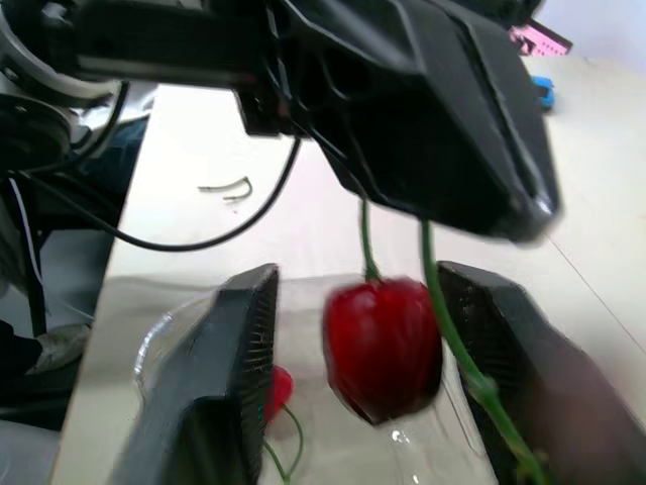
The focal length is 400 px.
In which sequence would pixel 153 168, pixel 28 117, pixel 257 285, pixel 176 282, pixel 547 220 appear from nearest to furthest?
pixel 547 220
pixel 257 285
pixel 28 117
pixel 176 282
pixel 153 168

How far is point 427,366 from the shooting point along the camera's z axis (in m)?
0.076

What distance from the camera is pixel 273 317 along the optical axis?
91 millimetres

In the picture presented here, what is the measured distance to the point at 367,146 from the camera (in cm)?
6.2

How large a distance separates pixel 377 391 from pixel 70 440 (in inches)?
9.57

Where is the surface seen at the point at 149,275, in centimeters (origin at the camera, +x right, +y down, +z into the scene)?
(-14.2, 2.6, 31.9)

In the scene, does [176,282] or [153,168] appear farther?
[153,168]

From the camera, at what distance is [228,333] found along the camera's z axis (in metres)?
0.067

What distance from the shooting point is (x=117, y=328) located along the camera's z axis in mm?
285

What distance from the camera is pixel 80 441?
0.233 metres

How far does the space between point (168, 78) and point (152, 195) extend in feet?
1.064

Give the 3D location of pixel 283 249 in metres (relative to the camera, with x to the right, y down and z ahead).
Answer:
(-0.036, 0.005, 0.338)

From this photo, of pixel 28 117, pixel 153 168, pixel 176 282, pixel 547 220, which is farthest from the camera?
pixel 153 168

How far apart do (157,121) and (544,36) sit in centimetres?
77.2

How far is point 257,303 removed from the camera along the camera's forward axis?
0.077 m

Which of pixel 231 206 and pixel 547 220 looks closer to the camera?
pixel 547 220

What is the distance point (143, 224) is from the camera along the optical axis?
0.361 metres

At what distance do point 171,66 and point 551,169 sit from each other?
0.086 meters

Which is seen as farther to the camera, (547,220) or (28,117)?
(28,117)

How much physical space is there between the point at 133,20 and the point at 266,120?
0.134 feet

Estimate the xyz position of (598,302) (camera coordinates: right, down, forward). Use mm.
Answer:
(217, 47, 313)

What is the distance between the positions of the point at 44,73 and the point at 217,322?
211 millimetres

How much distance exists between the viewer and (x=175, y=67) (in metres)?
0.095
